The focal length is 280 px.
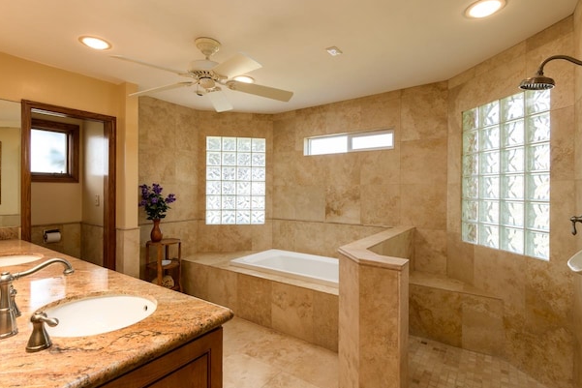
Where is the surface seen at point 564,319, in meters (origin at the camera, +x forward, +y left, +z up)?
(1.85, -1.76, -0.81)

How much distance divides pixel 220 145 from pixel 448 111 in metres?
2.84

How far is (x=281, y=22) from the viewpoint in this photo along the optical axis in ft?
6.00

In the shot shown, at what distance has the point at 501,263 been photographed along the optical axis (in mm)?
2290

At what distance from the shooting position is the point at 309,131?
384cm

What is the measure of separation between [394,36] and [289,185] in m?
2.36

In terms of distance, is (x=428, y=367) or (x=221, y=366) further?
(x=428, y=367)

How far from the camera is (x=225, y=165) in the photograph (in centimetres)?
404

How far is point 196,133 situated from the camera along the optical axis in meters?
3.89

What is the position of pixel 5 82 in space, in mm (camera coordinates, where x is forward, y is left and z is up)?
(2256, 2302, 898)

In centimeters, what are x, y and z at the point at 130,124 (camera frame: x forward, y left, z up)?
(287, 164, 71)

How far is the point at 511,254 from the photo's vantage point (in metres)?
2.21

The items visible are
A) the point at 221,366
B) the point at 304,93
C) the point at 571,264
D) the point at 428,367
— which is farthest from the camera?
the point at 304,93

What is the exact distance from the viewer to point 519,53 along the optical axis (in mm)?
2135

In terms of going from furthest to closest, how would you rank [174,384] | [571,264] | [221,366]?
[571,264]
[221,366]
[174,384]

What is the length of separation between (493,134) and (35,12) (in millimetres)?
3407

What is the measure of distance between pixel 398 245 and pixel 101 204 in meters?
3.19

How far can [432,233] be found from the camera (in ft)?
9.81

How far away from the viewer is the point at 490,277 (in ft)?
7.79

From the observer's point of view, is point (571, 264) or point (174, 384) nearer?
point (174, 384)

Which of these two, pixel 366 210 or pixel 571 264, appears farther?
pixel 366 210

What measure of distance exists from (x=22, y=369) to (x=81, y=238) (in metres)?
3.42

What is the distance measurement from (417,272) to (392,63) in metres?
2.07
